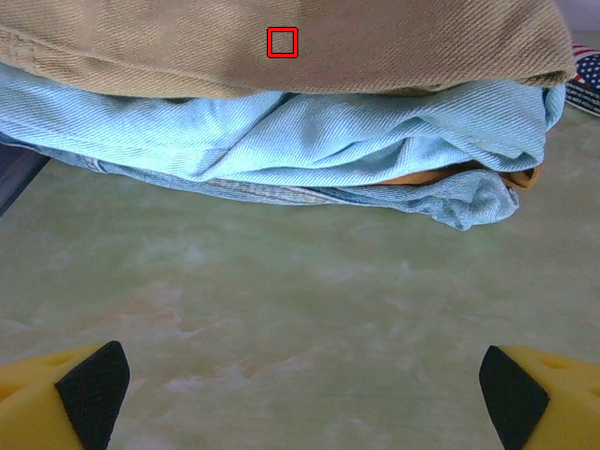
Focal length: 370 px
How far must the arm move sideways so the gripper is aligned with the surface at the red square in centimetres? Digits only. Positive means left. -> +1.0
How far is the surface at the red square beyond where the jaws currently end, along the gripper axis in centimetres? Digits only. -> 9.4
